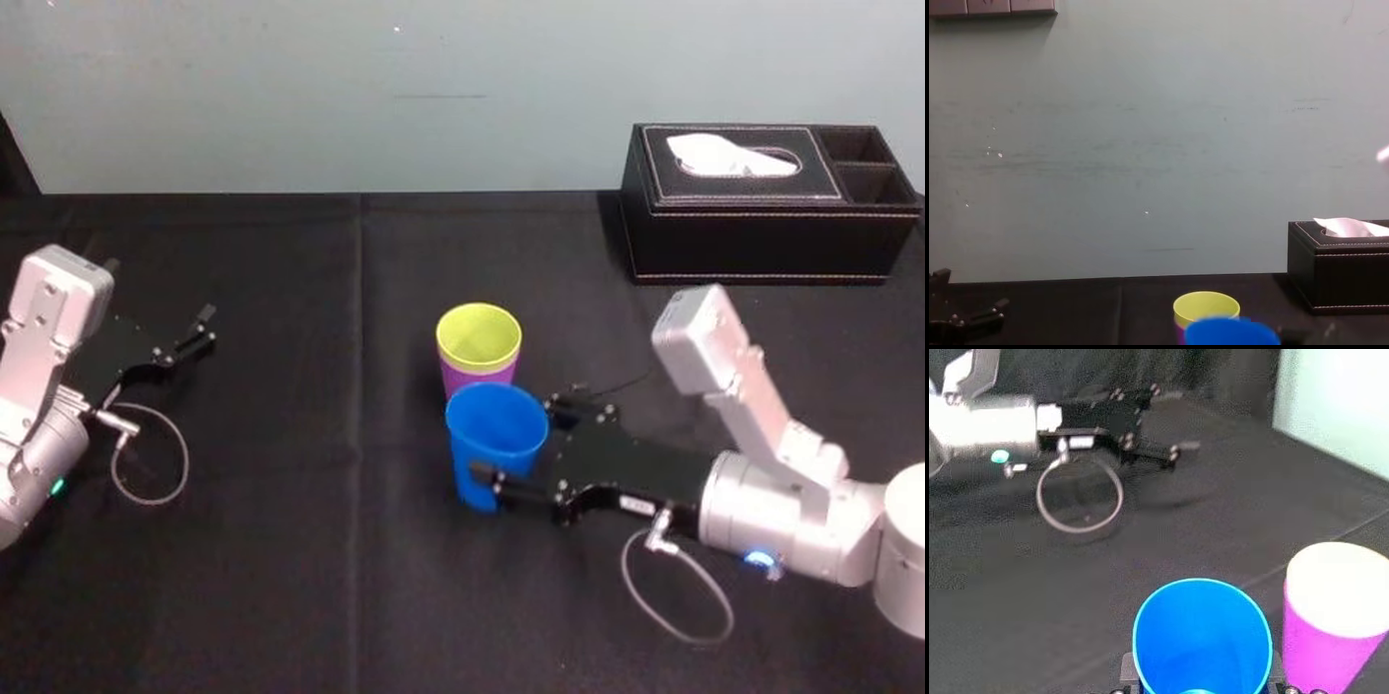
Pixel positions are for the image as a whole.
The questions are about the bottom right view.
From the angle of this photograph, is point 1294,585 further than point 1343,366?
No

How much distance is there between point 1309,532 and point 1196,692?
25.3 centimetres

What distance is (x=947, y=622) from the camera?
322 millimetres

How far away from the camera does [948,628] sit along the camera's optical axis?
0.316 metres

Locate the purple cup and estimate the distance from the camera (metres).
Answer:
[1332, 646], 0.201 metres

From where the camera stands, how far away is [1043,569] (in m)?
0.372

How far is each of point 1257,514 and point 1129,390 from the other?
191mm

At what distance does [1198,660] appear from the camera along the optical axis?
0.197m

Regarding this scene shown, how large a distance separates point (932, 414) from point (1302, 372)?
80.0 cm

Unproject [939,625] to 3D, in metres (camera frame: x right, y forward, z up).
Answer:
(-0.180, 0.319, -0.086)

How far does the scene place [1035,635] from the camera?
30.7 centimetres

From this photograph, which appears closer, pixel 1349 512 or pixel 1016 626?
pixel 1016 626

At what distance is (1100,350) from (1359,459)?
0.577 metres

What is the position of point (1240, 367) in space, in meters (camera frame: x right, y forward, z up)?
(0.181, 0.872, 0.340)

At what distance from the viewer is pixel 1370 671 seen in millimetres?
263

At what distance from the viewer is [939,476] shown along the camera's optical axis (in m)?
0.536

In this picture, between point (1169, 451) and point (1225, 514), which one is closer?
point (1169, 451)

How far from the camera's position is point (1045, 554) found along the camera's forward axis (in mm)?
390
